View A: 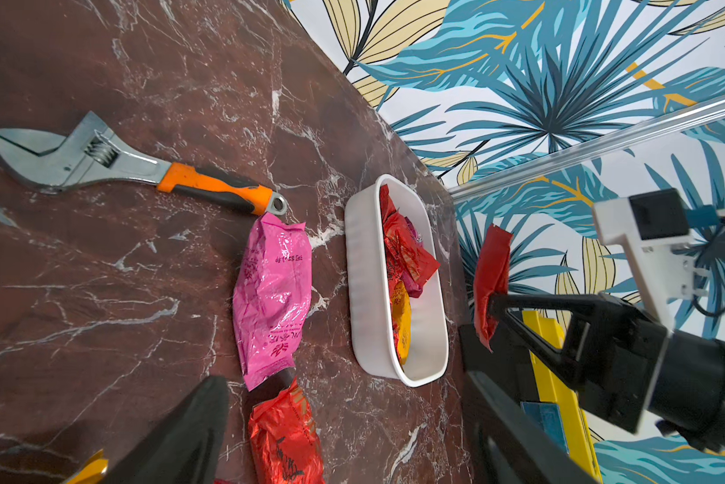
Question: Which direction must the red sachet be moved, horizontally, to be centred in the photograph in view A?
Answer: left

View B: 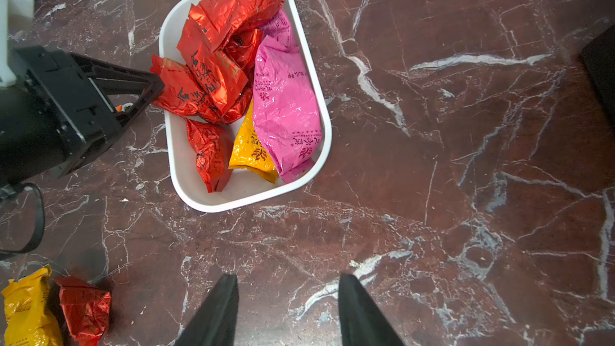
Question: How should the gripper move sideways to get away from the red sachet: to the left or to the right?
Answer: right

